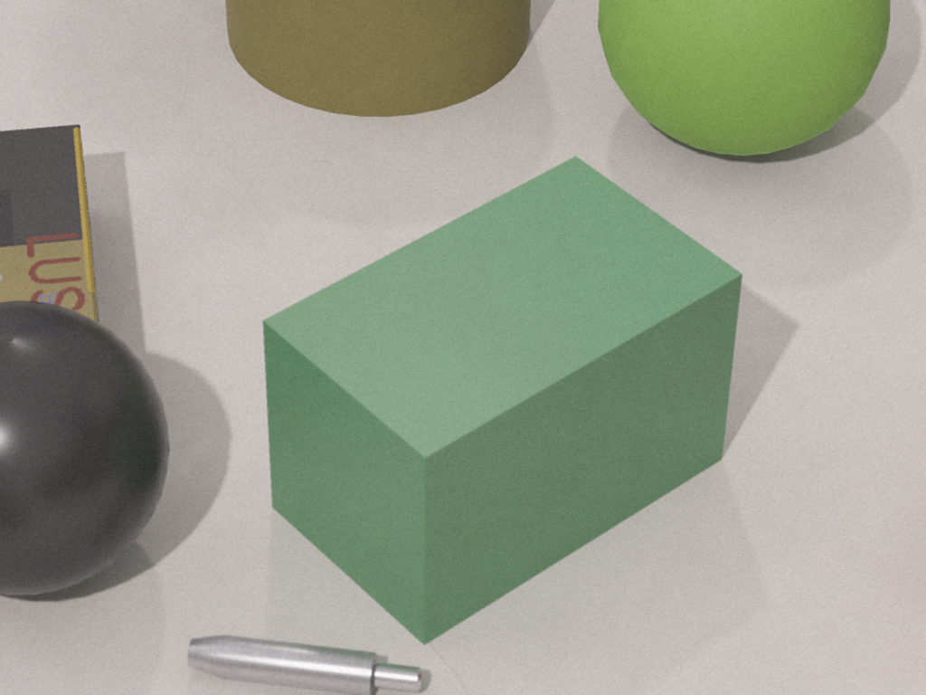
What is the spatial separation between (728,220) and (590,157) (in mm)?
46

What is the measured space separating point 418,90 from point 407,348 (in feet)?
0.572

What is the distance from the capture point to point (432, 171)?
0.728 metres

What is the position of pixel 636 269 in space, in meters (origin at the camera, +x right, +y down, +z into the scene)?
(0.040, -0.018, 0.605)

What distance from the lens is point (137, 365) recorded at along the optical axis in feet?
1.940

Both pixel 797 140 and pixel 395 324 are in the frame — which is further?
pixel 797 140

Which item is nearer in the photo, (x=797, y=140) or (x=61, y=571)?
(x=61, y=571)

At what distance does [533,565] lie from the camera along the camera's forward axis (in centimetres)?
61.1

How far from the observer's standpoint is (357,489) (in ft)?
1.935

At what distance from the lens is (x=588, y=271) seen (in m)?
0.604

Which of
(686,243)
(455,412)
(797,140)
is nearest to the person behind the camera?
(455,412)

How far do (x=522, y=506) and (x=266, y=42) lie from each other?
206 millimetres

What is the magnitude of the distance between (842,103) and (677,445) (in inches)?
5.15

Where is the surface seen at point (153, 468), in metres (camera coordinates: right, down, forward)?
(-0.069, 0.027, 0.585)

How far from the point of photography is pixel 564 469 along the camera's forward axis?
1.962 feet

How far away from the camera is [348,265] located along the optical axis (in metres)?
0.697

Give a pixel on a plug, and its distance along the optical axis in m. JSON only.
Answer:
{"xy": [298, 665], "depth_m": 0.582}

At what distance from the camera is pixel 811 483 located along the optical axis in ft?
2.095
